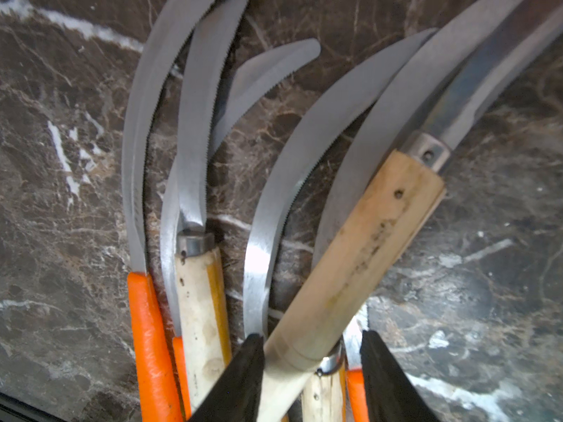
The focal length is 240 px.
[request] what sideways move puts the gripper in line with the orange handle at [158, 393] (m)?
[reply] About 0.101 m left, I think.
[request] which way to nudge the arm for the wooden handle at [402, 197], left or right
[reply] My answer: right.
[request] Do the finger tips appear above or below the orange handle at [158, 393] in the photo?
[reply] The finger tips appear above the orange handle at [158, 393] in the photo.
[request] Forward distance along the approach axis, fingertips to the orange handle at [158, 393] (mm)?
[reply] Estimated 23 mm.
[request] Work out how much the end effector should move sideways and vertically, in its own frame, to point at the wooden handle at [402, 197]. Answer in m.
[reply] Move 0.028 m right and 0.057 m up.
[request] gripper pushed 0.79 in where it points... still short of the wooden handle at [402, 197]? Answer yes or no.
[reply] no
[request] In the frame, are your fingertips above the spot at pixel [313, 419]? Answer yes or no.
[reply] Yes.
